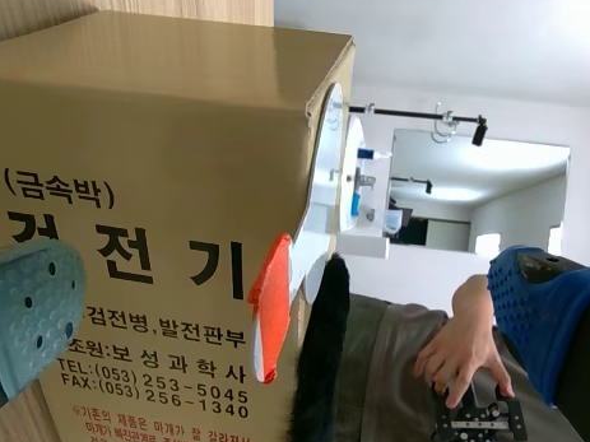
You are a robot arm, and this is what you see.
At what distance from the camera does the point at [453, 223] appear?
(A) 2606 millimetres
(B) 1276 millimetres

A

Depth reading at the point at [176, 221]?
(A) 76 millimetres
(B) 138 millimetres

B

Camera distance of the point at [156, 153]?
(A) 513 millimetres
(B) 129 millimetres
(C) 258 millimetres

B

The point at [453, 223] is how far from the point at [176, 221]?
(A) 2618 millimetres
(B) 1192 millimetres
(C) 5750 millimetres

A

What's the distance to the point at [217, 336] from the camera position?
(A) 18 millimetres
(B) 76 millimetres
(C) 37 millimetres
(D) 157 millimetres

D

the point at [446, 167] or the point at [295, 327] nearer to camera
(A) the point at [446, 167]
(B) the point at [295, 327]

B

